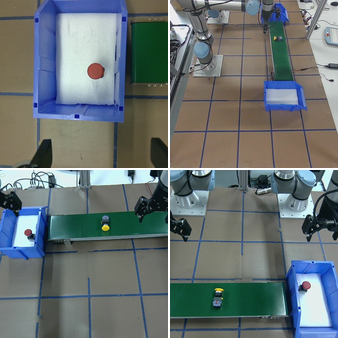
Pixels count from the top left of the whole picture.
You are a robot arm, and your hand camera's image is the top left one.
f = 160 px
How much further along its pointing direction must the tool tip go to reach the level of the red button at column 95, row 71? Answer: Still 225 mm.
In the gripper's camera frame: up or down to point at the red button at column 95, row 71? Answer: Shift up.
